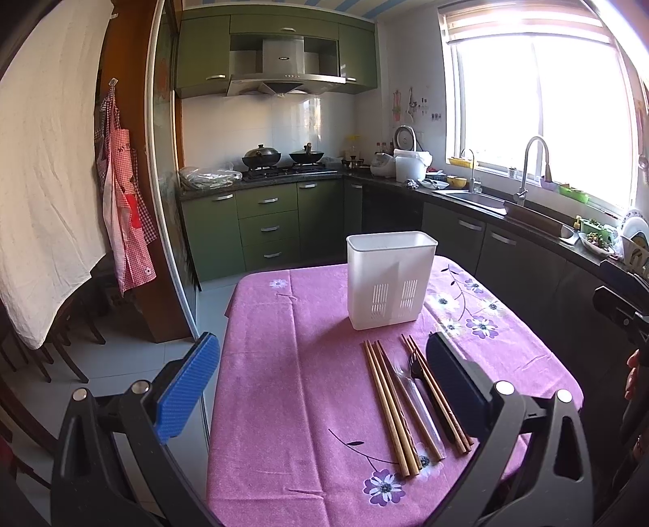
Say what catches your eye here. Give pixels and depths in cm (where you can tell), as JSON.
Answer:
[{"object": "clear-handled spoon", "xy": [417, 401]}, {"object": "apron", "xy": [121, 211], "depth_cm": 84.7}, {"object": "pink flowered tablecloth", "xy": [291, 385], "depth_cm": 32.8}, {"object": "white slotted utensil holder", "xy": [390, 280], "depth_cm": 38.6}]

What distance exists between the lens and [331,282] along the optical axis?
0.582m

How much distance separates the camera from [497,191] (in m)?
1.250

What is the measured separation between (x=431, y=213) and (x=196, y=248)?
63.14 inches

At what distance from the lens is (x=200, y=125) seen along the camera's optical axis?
1749mm

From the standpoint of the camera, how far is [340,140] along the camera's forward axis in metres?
2.360

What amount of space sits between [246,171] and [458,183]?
1.705 meters

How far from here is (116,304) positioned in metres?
1.516

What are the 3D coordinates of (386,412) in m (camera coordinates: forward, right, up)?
(0.278, 0.084, -0.191)

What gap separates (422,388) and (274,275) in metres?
0.437

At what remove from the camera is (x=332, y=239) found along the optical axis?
2165 millimetres

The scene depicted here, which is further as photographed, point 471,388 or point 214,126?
point 214,126

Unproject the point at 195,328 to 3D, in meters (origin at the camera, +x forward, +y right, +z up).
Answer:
(1.327, -0.754, -0.377)

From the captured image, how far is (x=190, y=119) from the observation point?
1684mm

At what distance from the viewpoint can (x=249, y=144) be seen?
1995mm

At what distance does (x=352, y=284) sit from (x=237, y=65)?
2.327m

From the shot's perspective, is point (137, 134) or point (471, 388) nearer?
point (471, 388)

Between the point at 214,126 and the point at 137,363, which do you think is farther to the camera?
the point at 214,126
